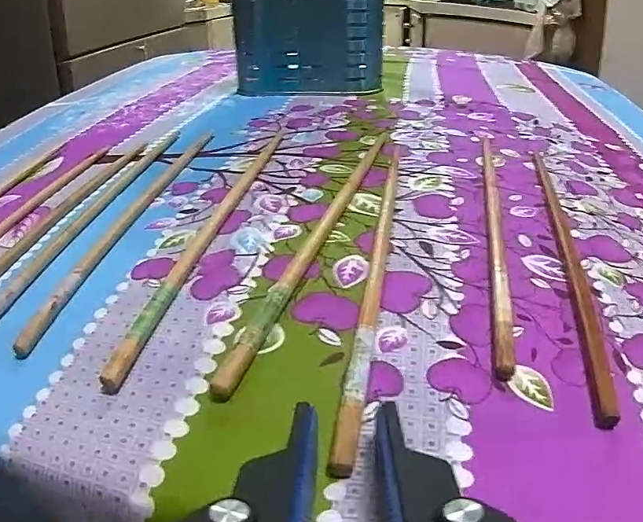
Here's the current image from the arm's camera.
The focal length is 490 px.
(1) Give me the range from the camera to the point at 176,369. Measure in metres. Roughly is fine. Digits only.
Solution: 0.15
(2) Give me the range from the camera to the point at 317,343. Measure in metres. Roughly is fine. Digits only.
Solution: 0.16
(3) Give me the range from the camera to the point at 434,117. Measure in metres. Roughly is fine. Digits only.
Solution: 0.38
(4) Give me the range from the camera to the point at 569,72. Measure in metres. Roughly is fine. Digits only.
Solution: 0.66
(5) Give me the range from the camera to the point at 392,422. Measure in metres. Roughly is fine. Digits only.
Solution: 0.11
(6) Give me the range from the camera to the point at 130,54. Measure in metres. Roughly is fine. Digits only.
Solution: 1.07
